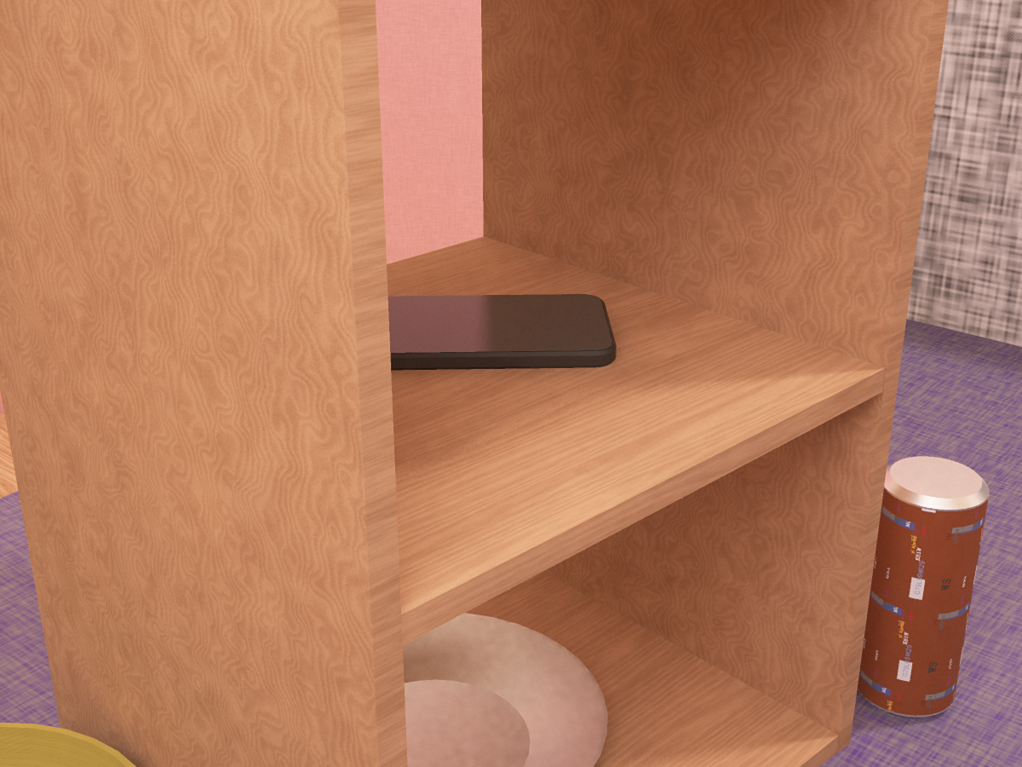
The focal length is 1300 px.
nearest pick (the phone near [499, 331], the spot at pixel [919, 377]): the phone near [499, 331]
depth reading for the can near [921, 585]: 25.8 inches
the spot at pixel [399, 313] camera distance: 24.4 inches
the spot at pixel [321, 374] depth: 14.8 inches
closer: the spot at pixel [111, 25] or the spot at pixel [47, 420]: the spot at pixel [111, 25]
